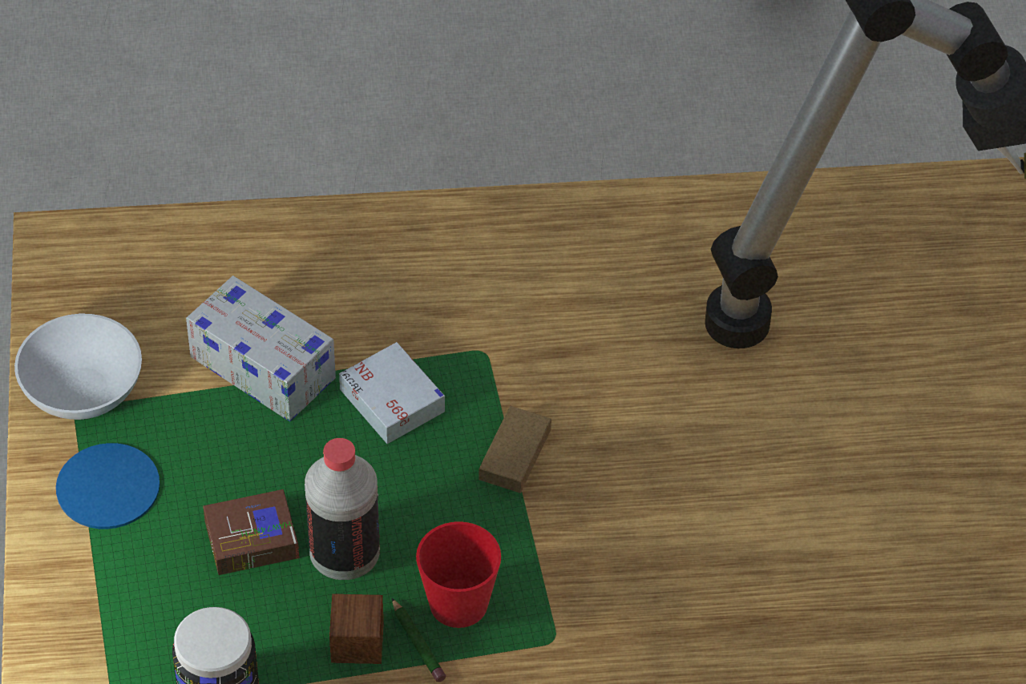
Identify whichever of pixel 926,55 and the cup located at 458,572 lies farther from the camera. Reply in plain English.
Comparing the cup located at 458,572 and pixel 926,55, the more distant object is pixel 926,55.
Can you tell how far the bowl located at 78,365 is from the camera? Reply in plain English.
The depth of the bowl located at 78,365 is 312 cm.
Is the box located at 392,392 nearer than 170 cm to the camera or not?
no
